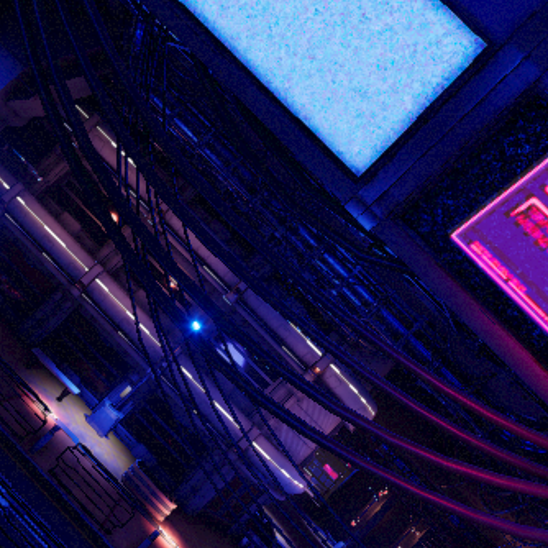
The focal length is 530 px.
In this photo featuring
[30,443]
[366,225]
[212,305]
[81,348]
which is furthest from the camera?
[81,348]

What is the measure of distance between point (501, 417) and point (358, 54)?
326cm

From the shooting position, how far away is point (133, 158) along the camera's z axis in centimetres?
478

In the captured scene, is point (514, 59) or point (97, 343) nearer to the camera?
point (514, 59)

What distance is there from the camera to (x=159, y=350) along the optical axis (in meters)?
22.4

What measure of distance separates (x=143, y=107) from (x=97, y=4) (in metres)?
17.8

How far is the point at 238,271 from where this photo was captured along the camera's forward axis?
4746mm

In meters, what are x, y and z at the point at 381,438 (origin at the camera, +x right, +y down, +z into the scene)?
(0.88, 1.37, 4.43)

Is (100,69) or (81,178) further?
(100,69)

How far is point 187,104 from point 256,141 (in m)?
4.14

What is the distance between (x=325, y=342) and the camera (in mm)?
4744

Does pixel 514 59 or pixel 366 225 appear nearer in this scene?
pixel 514 59

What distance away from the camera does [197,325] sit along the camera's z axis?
2140 centimetres

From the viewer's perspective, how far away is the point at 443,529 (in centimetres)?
3583

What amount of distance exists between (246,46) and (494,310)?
10.0 ft

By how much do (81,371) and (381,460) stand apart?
2153 centimetres

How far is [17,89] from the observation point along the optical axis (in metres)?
20.3

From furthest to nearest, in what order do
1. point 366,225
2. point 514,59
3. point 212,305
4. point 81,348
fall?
point 81,348 → point 366,225 → point 212,305 → point 514,59

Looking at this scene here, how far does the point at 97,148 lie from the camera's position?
23.3 metres

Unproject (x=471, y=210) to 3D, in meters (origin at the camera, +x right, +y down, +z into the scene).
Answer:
(1.54, -0.50, 4.24)

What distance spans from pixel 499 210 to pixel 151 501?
60.9ft

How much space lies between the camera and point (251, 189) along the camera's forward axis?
16.5m

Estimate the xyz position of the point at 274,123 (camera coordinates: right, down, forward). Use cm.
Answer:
(-1, -136, 475)
